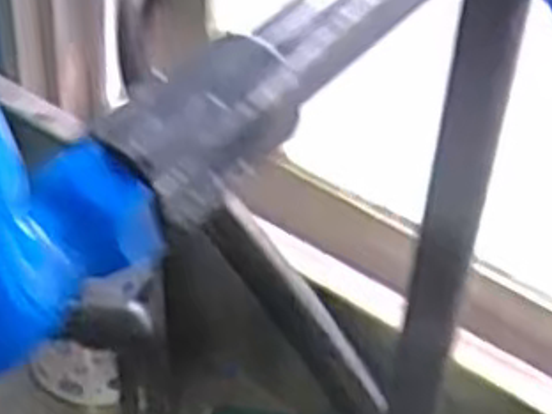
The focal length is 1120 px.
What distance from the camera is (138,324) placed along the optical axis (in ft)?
1.70

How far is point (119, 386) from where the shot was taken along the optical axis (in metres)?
0.58

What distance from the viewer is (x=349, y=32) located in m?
0.24

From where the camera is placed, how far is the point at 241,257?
505 mm

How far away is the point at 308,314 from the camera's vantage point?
20.08 inches

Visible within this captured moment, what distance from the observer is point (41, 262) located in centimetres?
18.3

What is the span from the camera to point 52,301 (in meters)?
0.18

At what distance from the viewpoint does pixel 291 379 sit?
2.010ft

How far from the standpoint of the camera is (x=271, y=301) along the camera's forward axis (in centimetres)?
50.8
